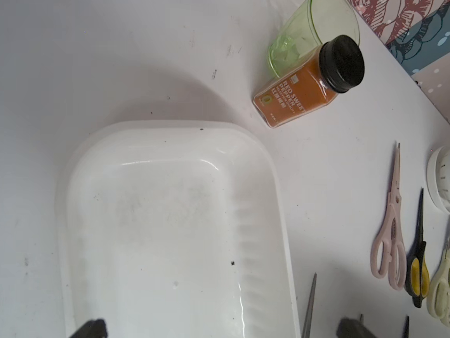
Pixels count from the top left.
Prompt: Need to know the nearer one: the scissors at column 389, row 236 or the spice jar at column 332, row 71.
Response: the spice jar

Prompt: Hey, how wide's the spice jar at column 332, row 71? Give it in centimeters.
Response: 4.2 cm

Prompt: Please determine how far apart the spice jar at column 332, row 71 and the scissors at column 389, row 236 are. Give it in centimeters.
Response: 28.1 cm

